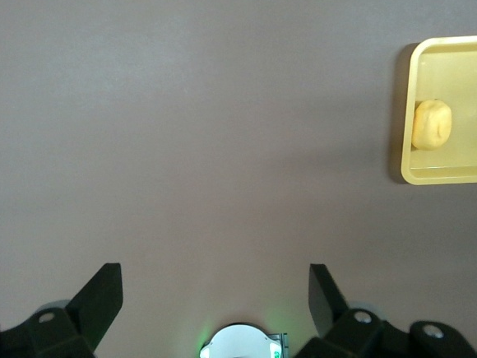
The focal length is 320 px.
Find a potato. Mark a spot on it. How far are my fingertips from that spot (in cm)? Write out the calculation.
Where the fingertips would meet: pixel (216, 284), depth: about 16.4 cm
Potato: pixel (433, 121), depth: about 55.2 cm
Ahead = object depth - fingertip depth = 55.2 - 16.4 = 38.8 cm
Right of the fingertips: about 35.5 cm
Down from the fingertips: about -13.7 cm
Total distance = sqrt(ahead^2 + right^2 + down^2) = sqrt(38.8^2 + 35.5^2 + (-13.7)^2) = 54.3 cm
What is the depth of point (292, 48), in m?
0.568
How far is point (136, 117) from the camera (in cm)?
60.4
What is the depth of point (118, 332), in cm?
72.4
